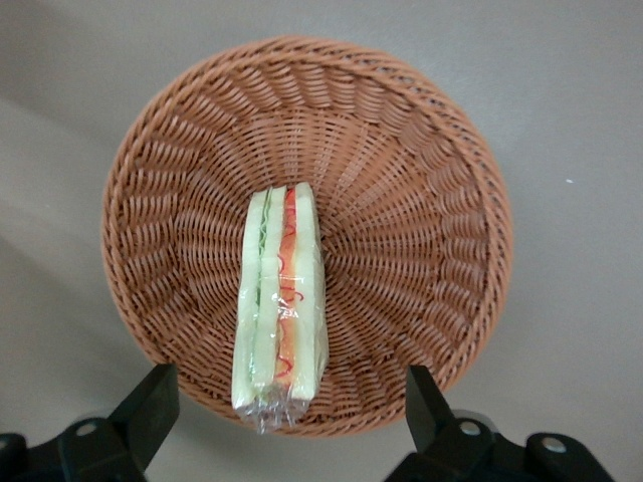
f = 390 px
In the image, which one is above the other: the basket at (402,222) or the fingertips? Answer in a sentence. In the image, the basket at (402,222) is above the fingertips.
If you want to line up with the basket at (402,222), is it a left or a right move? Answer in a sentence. To grasp the basket at (402,222), the jaws have to slide right.
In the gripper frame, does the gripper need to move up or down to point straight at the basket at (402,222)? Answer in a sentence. To aim directly at the basket at (402,222), the end effector must shift, in its own frame, up.
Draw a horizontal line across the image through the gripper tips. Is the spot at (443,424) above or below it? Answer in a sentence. The spot at (443,424) appears below the gripper tips in the image.
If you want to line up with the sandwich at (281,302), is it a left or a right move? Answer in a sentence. To grasp the sandwich at (281,302), the jaws have to slide left.
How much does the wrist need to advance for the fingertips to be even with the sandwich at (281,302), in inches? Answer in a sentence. The approach depth from the fingertips to the sandwich at (281,302) is about 3.2 in.
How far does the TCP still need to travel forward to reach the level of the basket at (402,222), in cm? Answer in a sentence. The forward offset of the basket at (402,222) from the gripper's fingertips along the approach axis is 14.9 cm.
